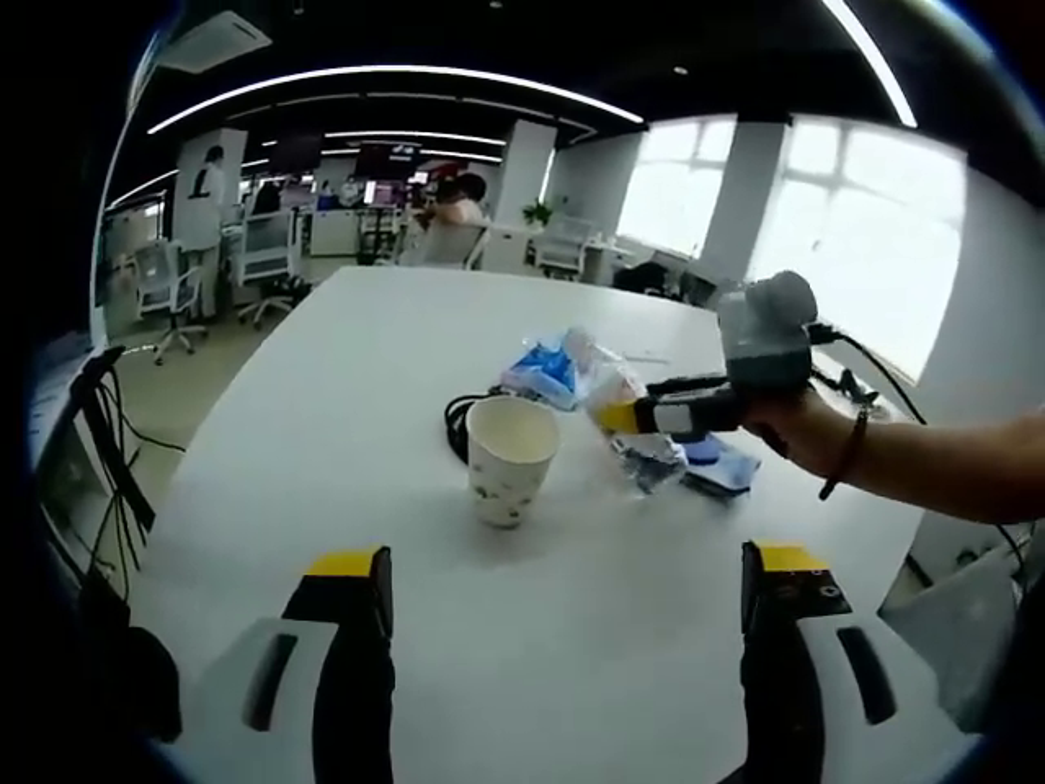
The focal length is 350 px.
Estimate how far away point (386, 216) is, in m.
2.872
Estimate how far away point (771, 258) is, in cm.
232.8
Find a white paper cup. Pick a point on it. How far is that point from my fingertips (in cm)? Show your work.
Where the fingertips would meet: pixel (548, 536), depth ≈ 12.4 cm
White paper cup: pixel (513, 432), depth ≈ 25.3 cm
Forward = object depth - fingertip depth = 25.3 - 12.4 = 12.9 cm
Right of the fingertips ≈ -2.8 cm
Down from the fingertips ≈ -2.9 cm
Distance = sqrt(forward^2 + right^2 + down^2) = sqrt(12.9^2 + (-2.8)^2 + (-2.9)^2) = 13.5 cm
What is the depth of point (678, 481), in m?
0.348
